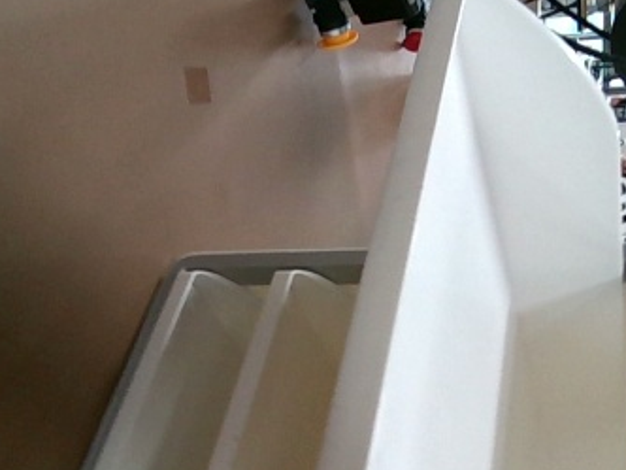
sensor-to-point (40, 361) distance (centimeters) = 36.5
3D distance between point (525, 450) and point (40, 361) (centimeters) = 24.4
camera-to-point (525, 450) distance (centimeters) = 34.9
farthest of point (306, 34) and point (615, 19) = point (306, 34)
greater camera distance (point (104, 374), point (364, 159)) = point (364, 159)
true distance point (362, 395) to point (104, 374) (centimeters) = 26.1
